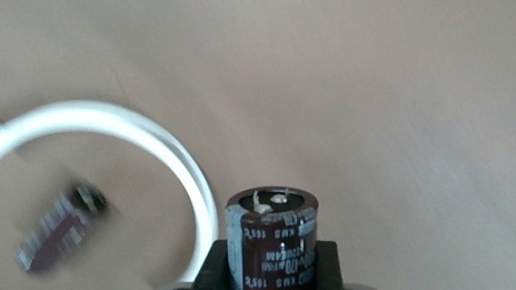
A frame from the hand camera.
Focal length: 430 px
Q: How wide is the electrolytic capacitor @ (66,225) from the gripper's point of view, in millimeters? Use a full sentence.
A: To grasp the electrolytic capacitor @ (66,225), the gripper must open about 28 mm.
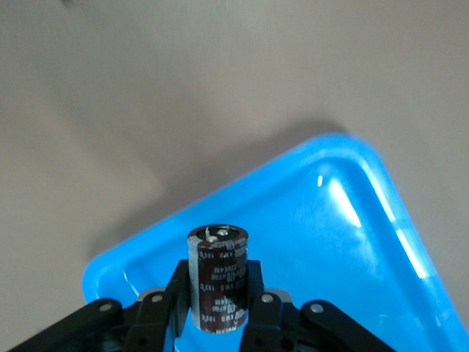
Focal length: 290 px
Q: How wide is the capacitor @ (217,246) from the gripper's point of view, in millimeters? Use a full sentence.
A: To grasp the capacitor @ (217,246), the gripper must open about 27 mm.
